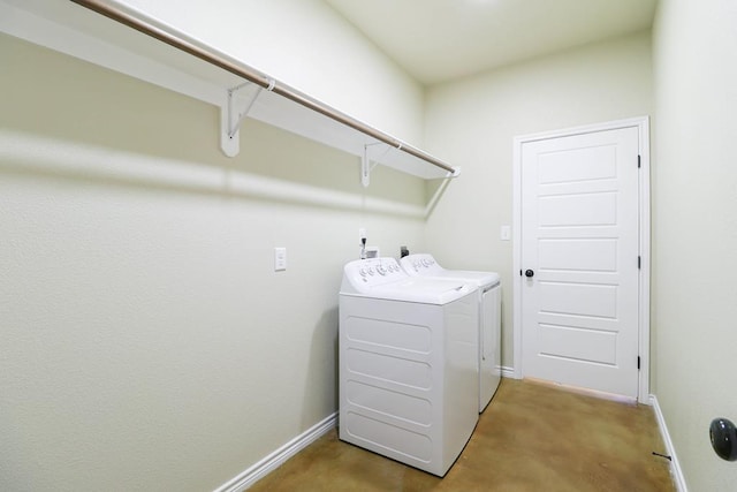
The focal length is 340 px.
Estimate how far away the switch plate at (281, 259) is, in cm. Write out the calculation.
Edge pixels: (280, 247), (280, 272)
Actual span ~ 13.0 cm
Apparent span = 272 - 247 = 25 px
Distance from the camera = focal length * actual span / apparent span = 340 * 13.0 / 25 = 176.8 cm
